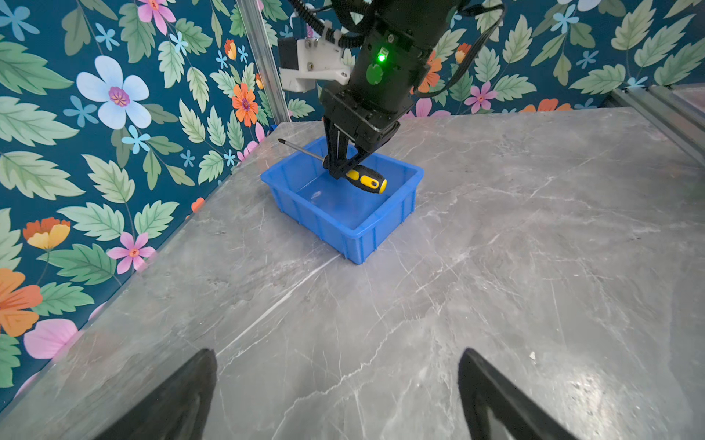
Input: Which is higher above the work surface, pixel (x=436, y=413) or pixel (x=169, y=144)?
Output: pixel (x=169, y=144)
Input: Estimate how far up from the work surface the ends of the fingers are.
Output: 146 millimeters
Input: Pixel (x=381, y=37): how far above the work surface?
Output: 213 millimeters
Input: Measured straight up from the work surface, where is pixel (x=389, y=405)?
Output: 0 millimeters
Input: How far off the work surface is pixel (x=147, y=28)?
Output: 252 millimeters
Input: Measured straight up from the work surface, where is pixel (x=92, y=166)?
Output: 136 millimeters
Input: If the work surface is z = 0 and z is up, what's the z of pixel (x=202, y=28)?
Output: 235 millimeters
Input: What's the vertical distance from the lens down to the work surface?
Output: 245 millimeters
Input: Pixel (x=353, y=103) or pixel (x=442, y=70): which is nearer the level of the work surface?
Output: pixel (x=442, y=70)
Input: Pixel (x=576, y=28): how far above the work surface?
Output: 121 millimeters
